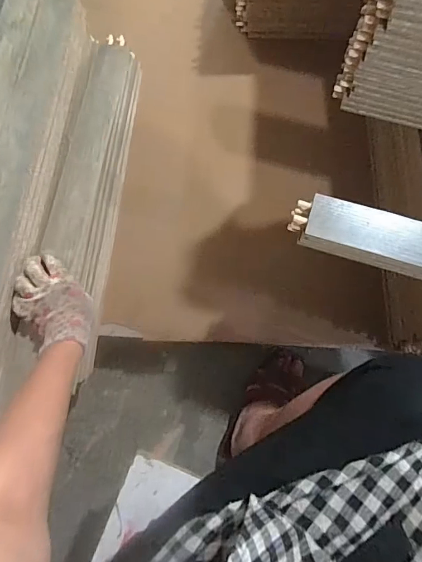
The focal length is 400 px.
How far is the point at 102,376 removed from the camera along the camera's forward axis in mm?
906

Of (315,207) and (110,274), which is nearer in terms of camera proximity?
(315,207)

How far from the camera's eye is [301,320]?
79.8cm

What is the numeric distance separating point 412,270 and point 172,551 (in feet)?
1.320

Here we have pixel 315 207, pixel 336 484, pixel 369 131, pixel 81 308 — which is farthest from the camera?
pixel 369 131

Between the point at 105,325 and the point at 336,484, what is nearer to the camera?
the point at 336,484

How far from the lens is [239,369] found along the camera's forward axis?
2.938 feet

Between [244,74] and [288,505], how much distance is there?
0.800 metres

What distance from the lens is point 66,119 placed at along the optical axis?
0.670m

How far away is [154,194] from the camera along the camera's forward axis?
2.647ft

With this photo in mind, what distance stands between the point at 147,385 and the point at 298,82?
73.0 centimetres

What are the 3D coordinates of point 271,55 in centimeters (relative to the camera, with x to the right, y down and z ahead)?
(13.5, -50.3, 81.5)

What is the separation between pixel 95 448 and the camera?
891 millimetres

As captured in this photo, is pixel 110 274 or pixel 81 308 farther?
pixel 110 274

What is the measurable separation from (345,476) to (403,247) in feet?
0.856

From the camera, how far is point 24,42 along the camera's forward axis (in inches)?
24.37

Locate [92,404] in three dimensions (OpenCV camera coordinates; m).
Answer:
(-0.243, 0.243, 0.899)

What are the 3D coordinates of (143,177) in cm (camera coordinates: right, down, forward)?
(-13.6, -22.0, 80.7)

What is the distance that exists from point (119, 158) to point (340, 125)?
1.500 ft

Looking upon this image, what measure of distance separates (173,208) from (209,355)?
32.7 centimetres

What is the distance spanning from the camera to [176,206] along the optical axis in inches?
31.73

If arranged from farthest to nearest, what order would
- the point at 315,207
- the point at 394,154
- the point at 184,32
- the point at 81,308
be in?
the point at 184,32, the point at 394,154, the point at 81,308, the point at 315,207

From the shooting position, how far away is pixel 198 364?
0.902 meters
